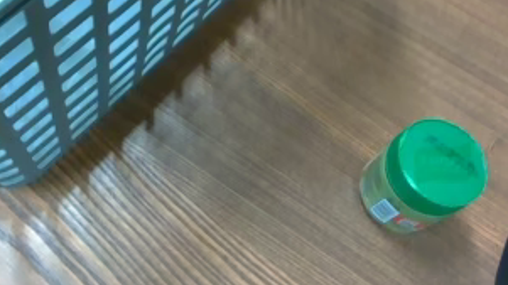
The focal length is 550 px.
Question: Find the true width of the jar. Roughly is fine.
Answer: about 62 millimeters

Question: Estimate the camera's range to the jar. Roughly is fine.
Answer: about 374 millimeters

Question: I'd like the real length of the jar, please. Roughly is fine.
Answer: about 98 millimeters

